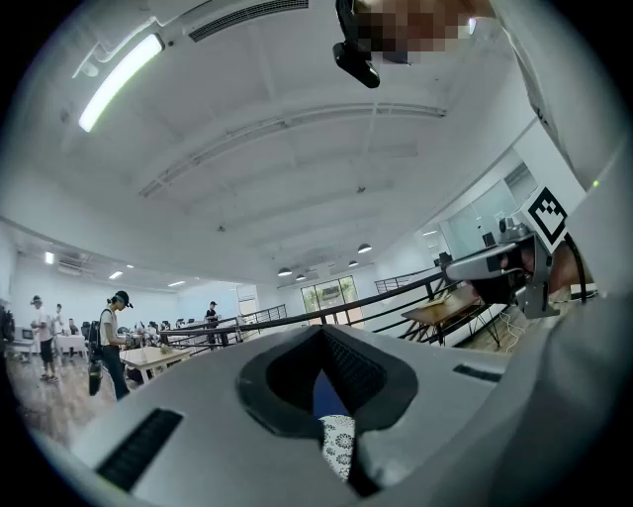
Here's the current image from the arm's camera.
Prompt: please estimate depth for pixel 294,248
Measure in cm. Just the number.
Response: 649.8

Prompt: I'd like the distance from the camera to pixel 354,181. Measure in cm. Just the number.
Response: 362.7

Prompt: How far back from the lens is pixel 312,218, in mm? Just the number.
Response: 4919

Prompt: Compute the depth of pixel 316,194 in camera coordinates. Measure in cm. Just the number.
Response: 384.7

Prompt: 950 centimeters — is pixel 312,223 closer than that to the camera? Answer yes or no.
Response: yes

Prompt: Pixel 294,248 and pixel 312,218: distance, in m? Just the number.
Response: 2.026

